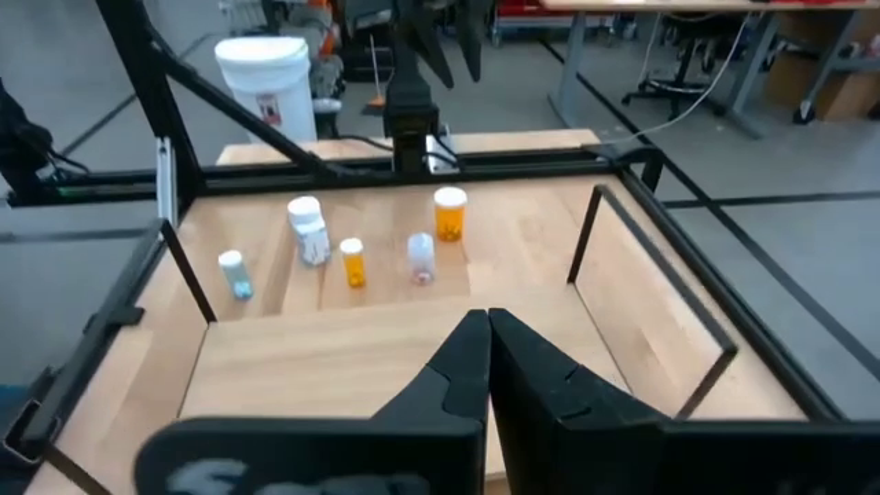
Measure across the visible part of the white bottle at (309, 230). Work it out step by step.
Physical size ≈ 9.4 cm
Opposite edges: (300, 197), (319, 264)
Apparent size = sqrt((319 - 300)^2 + (264 - 197)^2) = 70 px
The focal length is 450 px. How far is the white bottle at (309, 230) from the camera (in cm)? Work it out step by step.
Depth = focal length * physical size / apparent size = 450 * 9.4 / 70 = 60.4 cm
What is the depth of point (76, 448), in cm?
40.8
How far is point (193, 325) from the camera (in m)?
0.52
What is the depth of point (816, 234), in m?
2.13
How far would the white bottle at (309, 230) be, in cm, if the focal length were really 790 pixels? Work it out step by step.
Depth = focal length * physical size / apparent size = 790 * 9.4 / 70 = 106.1 cm
